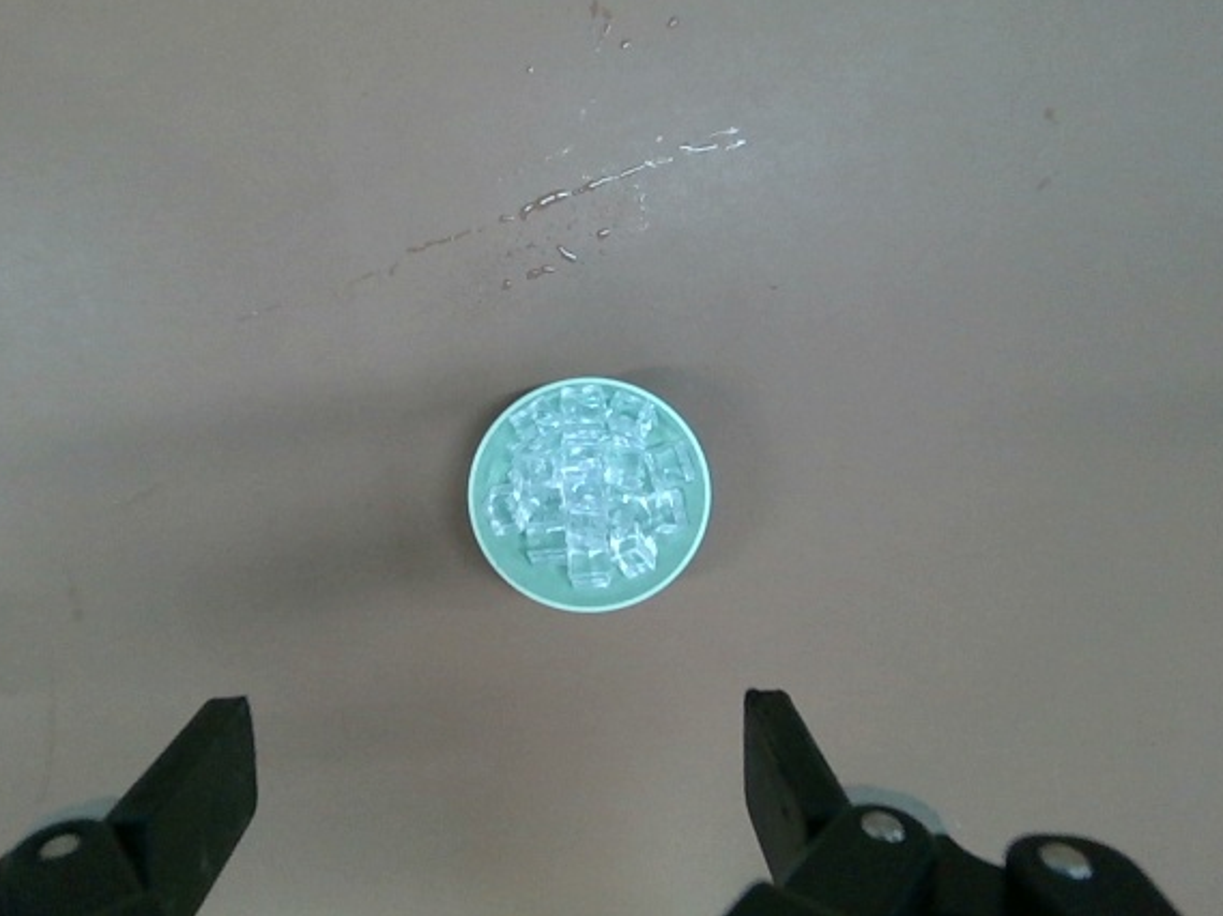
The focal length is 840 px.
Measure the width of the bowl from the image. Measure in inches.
5.3 inches
